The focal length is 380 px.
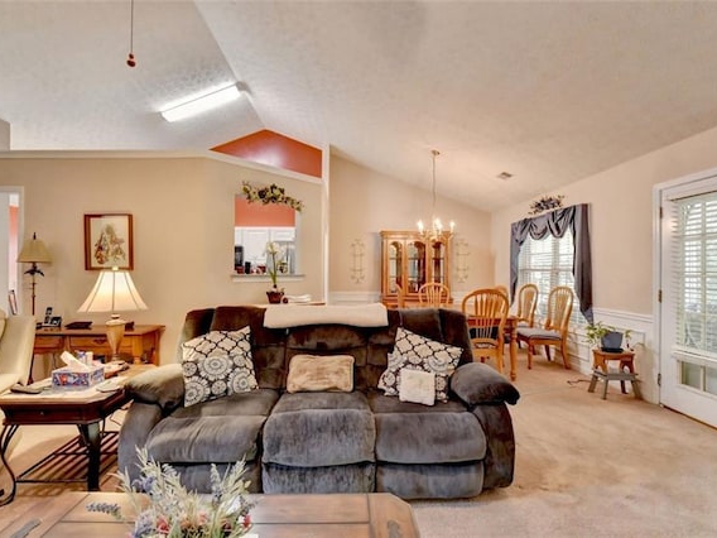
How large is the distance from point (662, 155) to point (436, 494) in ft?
11.6

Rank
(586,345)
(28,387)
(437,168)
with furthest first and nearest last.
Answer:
(437,168) > (586,345) > (28,387)

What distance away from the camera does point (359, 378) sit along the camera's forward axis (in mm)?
2566

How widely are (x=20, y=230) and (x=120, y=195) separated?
1059mm

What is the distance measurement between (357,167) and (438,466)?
18.0 feet

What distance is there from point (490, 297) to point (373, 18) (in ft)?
9.31

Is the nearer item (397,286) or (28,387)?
(28,387)

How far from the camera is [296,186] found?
4.86m

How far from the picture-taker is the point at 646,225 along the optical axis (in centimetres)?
367

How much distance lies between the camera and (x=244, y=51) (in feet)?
12.7

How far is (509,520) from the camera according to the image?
1885 millimetres

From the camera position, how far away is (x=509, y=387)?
6.91 feet

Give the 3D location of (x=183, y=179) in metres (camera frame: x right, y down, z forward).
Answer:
(-1.89, -0.96, 3.99)

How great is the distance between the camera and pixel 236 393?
239 cm

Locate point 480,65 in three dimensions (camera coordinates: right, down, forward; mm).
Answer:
(937, -1575, 2931)

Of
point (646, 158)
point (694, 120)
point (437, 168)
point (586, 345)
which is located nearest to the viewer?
point (694, 120)

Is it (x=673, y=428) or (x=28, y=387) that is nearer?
(x=28, y=387)

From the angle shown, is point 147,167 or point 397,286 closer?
point 147,167

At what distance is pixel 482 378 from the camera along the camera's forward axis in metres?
2.19

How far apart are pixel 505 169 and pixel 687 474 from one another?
11.9 feet

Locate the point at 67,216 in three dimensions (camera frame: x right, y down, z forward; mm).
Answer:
(-3060, -550, 3851)

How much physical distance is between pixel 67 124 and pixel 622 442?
655cm

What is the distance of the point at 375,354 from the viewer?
2634mm
